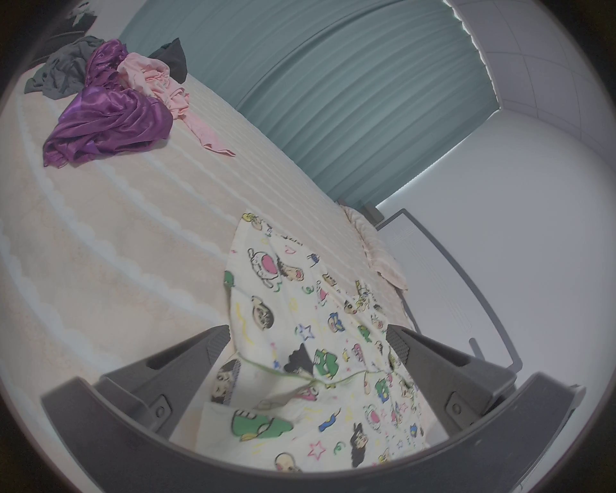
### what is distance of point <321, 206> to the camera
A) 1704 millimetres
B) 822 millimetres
B)

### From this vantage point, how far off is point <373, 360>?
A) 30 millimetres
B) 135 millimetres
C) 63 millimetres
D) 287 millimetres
D)

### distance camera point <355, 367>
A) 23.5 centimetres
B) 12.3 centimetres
A)

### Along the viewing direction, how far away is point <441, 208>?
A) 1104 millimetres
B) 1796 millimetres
A)

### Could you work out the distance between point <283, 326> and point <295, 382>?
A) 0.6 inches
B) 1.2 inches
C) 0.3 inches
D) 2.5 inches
D)

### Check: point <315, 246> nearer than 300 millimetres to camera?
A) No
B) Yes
A)

